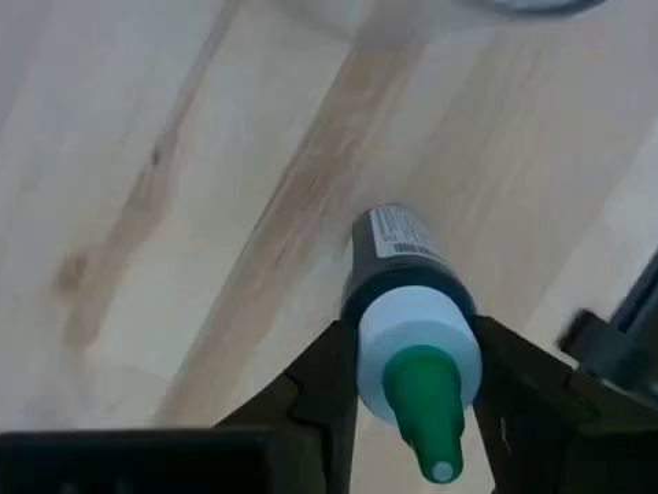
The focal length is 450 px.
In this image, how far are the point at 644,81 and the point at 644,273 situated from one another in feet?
0.283

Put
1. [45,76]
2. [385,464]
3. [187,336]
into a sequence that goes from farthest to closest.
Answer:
[385,464] → [187,336] → [45,76]

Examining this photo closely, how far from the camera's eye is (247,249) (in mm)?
173

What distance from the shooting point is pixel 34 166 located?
158 millimetres

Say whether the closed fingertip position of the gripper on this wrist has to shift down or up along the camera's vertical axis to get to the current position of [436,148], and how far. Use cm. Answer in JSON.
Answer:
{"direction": "up", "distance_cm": 6.0}

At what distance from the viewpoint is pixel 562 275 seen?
19.5 cm

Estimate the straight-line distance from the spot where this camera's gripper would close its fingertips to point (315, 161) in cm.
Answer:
8.6

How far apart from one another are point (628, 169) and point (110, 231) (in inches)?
8.55

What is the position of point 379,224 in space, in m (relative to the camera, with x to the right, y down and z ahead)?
(0.017, -0.008, 0.148)

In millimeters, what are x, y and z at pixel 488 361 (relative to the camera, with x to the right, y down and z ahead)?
(31, 22, 83)

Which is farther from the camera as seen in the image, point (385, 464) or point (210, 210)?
point (385, 464)

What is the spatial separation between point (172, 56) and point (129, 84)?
0.017 m

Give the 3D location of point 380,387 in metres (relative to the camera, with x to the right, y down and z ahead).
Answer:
(0.010, 0.028, 0.087)

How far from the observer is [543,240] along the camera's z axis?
0.191m

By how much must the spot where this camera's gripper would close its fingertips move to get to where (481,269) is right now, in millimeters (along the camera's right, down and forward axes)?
(47, -10, 81)

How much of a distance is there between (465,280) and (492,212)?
0.032 meters

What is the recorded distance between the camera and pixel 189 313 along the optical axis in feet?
0.574

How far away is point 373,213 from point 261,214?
0.140 ft

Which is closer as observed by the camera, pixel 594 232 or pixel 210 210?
pixel 210 210

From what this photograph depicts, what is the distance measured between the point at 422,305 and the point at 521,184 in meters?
0.120

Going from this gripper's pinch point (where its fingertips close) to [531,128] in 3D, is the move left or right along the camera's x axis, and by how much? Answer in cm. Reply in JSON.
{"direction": "right", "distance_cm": 6.6}

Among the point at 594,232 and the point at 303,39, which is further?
the point at 594,232

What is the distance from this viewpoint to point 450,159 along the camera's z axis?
7.03 inches

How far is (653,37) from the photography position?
17.9 centimetres

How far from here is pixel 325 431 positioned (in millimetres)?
63

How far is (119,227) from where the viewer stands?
0.165m

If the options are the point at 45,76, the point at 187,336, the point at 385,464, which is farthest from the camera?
the point at 385,464
